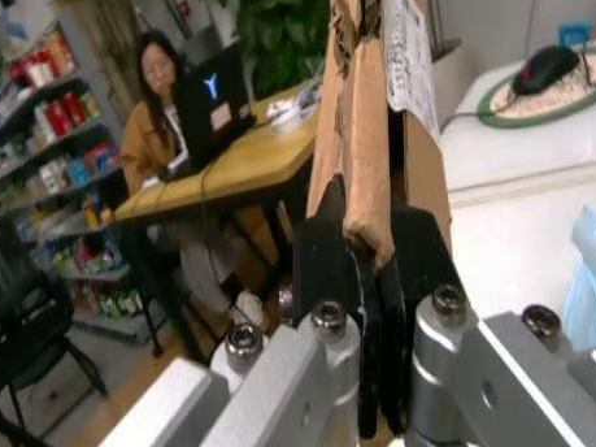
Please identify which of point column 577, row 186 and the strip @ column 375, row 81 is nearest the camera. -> The strip @ column 375, row 81.
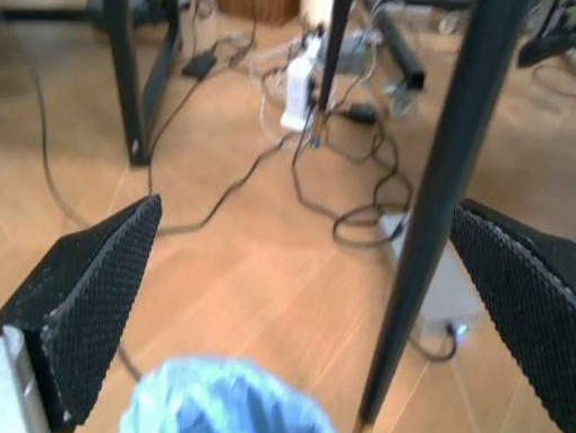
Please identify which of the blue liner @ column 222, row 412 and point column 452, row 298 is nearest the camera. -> The blue liner @ column 222, row 412.
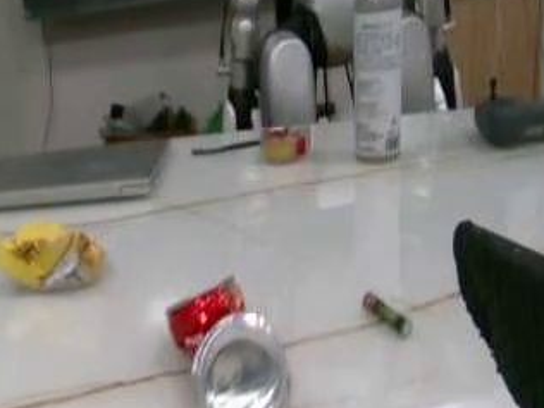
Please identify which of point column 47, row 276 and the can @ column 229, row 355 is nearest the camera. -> The can @ column 229, row 355.
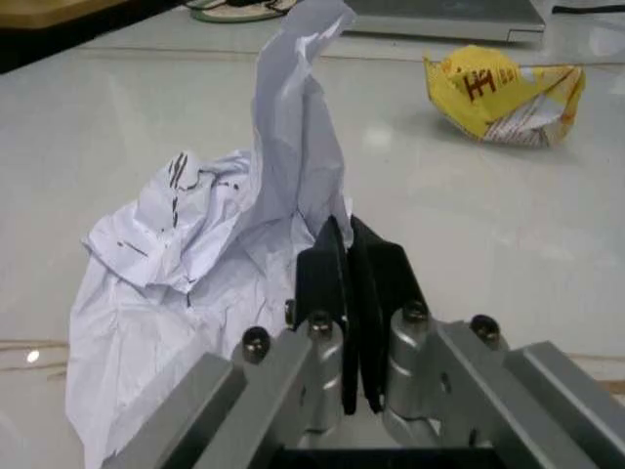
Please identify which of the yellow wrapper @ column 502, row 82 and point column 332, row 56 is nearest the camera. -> The yellow wrapper @ column 502, row 82.
